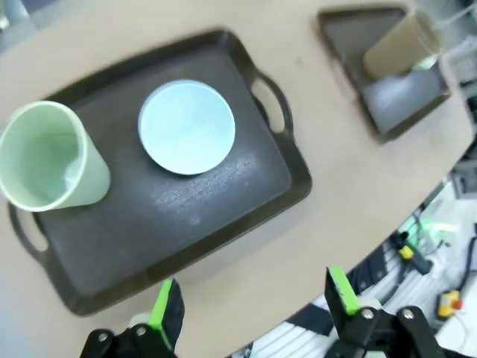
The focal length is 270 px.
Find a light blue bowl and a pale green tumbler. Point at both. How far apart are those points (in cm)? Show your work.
Light blue bowl: pixel (186, 118), depth ≈ 31.2 cm
Pale green tumbler: pixel (54, 168), depth ≈ 27.3 cm
Offset across the image ≈ 17.0 cm
Depth offset = 31.2 − 27.3 = 3.9 cm
Distance = √(offset across the image² + depth offset²) = √(17.0² + 3.9²) = 17.4 cm
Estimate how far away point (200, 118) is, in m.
0.317
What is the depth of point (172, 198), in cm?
34.8
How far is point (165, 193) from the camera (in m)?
0.346
